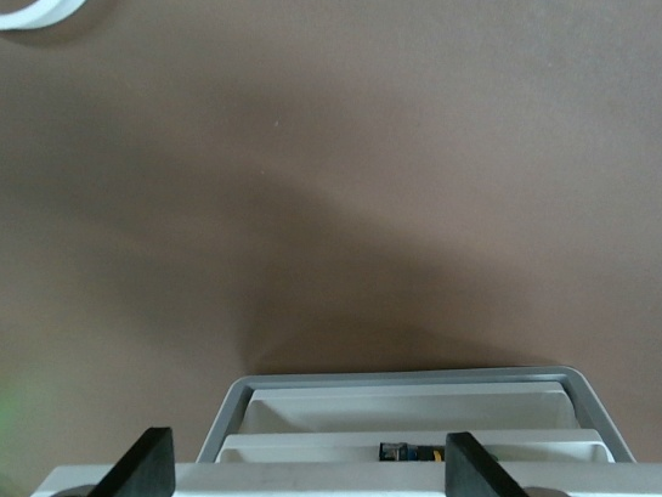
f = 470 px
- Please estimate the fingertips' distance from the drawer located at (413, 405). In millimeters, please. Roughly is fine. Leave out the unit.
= 214
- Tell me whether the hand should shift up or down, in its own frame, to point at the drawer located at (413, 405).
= down
